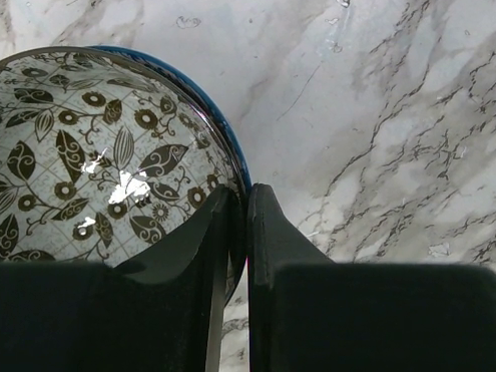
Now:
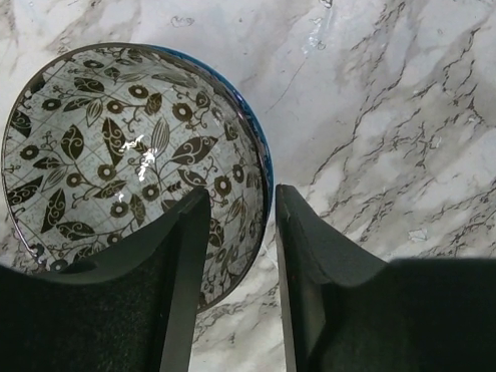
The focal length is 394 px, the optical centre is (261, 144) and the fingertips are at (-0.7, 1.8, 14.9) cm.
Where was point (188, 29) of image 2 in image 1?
[195, 30]
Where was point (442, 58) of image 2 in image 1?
[469, 62]
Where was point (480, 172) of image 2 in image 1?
out of view
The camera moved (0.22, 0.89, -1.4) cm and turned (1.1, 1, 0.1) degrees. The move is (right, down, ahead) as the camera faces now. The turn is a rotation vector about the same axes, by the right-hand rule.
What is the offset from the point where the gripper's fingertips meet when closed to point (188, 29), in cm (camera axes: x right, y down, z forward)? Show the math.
In image 1: (195, 30)
Lens distortion: small
Corrected for the turn = (195, 30) rotated by (-1.1, -1, -0.1) degrees = (188, 38)
Parallax in y = 38 - 29 = 9 px, too small to triangulate
Estimated depth ≈ 21.6 cm
Right of the camera = (x - centre x) * depth / focal length = (188 - 261) * 21.6 / 394 = -4.0 cm
Down from the camera = (y - centre y) * depth / focal length = (29 - 144) * 21.6 / 394 = -6.3 cm
Offset = (right, down, depth) - fingertips = (-4.0, -6.3, 21.6) - (-0.7, 1.8, 14.9) = (-3.3, -8.1, 6.7) cm
Between the fingers? no
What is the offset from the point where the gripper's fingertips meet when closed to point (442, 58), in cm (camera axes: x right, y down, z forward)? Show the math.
In image 1: (469, 62)
Lens distortion: small
Corrected for the turn = (469, 62) rotated by (-1.1, -1, -0.1) degrees = (459, 70)
Parallax in x = 459 - 442 = 17 px
Pixels from centre = 459 - 261 = 198 px
Depth = (focal length * move right - pixels from centre * move ahead) / parallax = (394 * 0.22 - 198 * (-1.4)) / 17 = (86.68 - (-277.2)) / 17 = 363.88 / 17 = 21.4 cm
Right of the camera = (x - centre x) * depth / focal length = (442 - 261) * 21.4 / 394 = 9.8 cm
Down from the camera = (y - centre y) * depth / focal length = (58 - 144) * 21.4 / 394 = -4.7 cm
Offset = (right, down, depth) - fingertips = (9.8, -4.7, 21.4) - (-0.7, 1.8, 14.9) = (10.5, -6.5, 6.5) cm
Between the fingers? no
